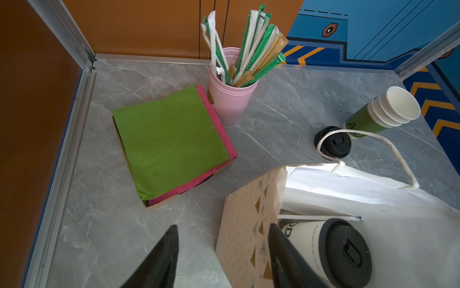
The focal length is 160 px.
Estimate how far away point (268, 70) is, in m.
0.299
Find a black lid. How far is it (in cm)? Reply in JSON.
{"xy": [342, 246], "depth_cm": 22.0}
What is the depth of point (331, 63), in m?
0.639
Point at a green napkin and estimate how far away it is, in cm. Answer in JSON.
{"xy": [173, 145], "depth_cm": 36.2}
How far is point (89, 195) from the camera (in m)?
0.343
